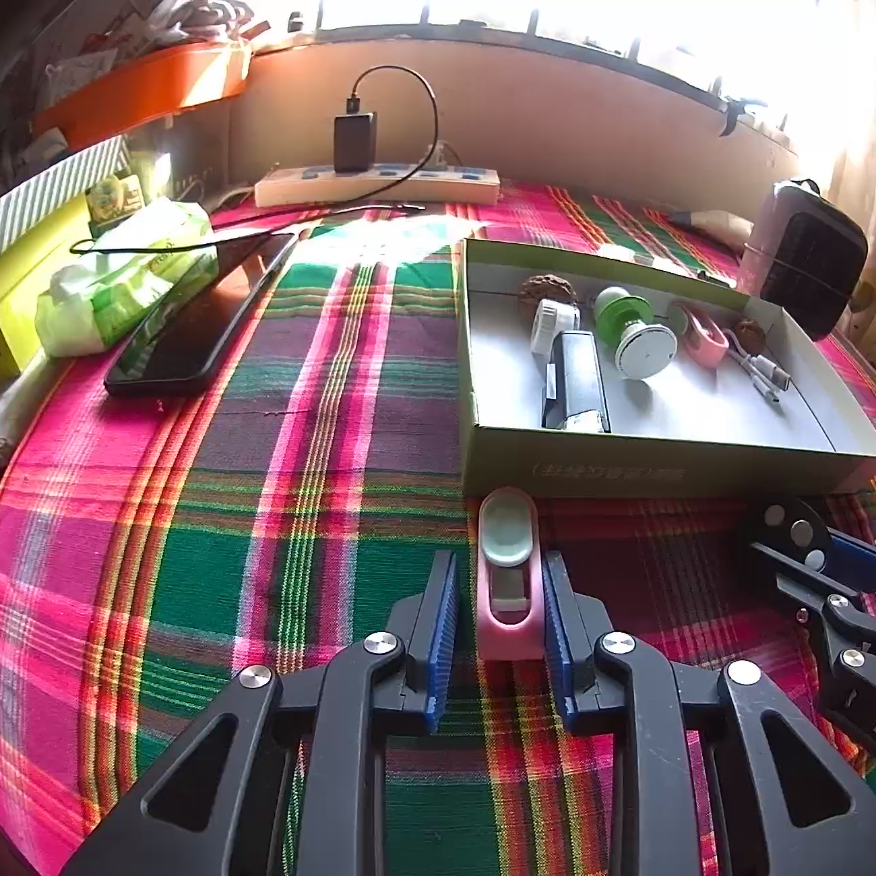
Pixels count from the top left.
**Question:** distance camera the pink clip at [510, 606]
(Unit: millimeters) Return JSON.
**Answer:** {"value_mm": 104}

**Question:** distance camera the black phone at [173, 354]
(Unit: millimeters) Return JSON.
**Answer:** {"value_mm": 164}

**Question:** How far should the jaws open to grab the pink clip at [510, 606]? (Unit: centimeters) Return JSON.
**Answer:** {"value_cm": 1.7}

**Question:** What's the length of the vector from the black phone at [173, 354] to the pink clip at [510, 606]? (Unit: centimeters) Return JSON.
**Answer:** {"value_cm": 20.6}

